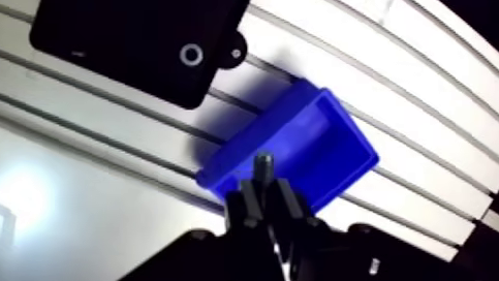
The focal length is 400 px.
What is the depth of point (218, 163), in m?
0.419
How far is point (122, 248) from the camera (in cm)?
49.3
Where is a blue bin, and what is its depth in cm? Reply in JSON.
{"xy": [305, 130], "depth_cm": 44.2}
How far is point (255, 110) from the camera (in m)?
0.441
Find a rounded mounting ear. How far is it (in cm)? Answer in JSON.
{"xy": [238, 50], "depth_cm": 39.8}
